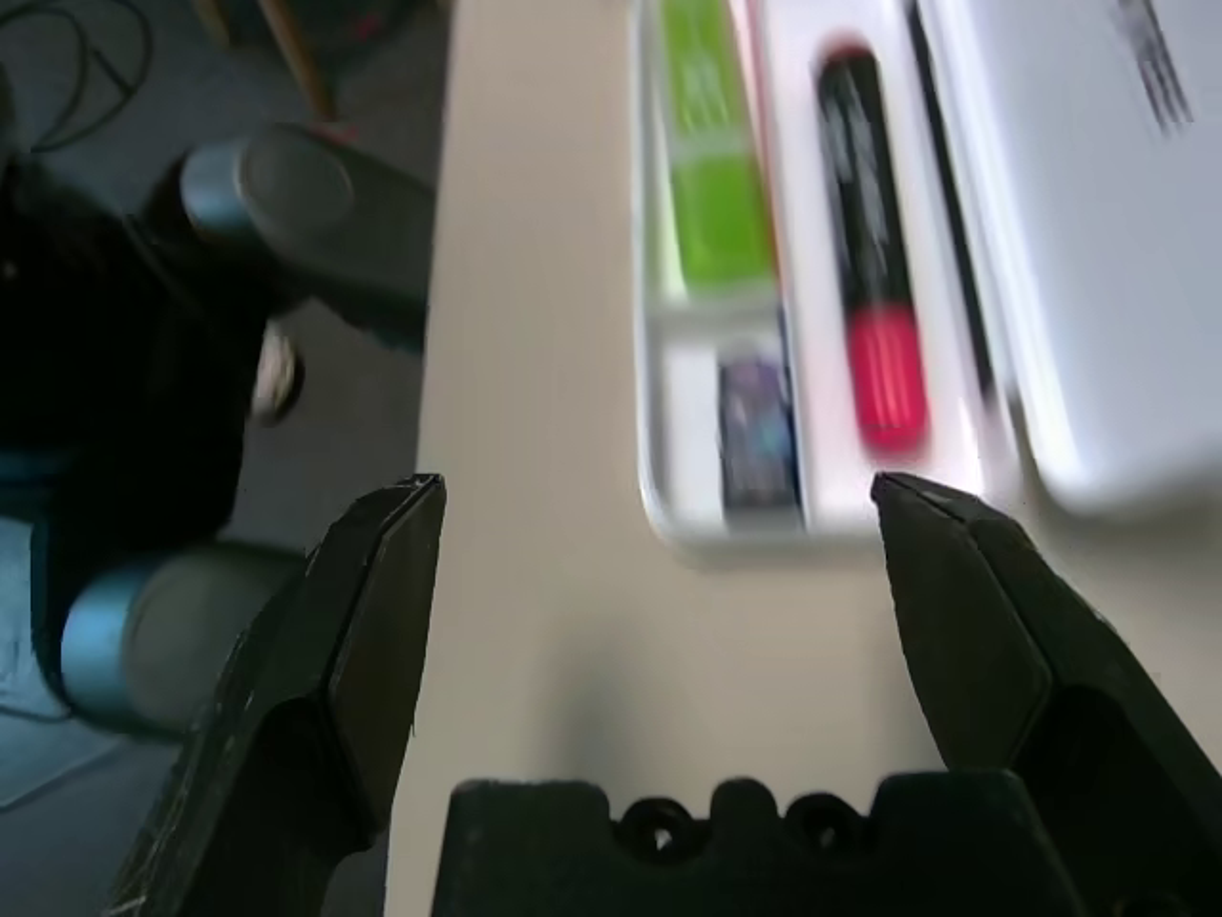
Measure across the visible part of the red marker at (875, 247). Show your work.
True size ≈ 1.6 cm
Edges: (839, 252), (903, 244)
Size in the image = √((903 − 839)² + (252 − 244)²) = 64 px
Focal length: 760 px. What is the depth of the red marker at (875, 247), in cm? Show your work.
Distance from the camera = focal length × true size / size in the image = 760 × 1.6 / 64 = 19.0 cm
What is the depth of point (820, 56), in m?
0.22
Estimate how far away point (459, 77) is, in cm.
24.5
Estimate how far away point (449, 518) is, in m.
0.19
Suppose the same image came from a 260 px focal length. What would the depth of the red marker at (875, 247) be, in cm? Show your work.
Distance from the camera = focal length × true size / size in the image = 260 × 1.6 / 64 = 6.5 cm
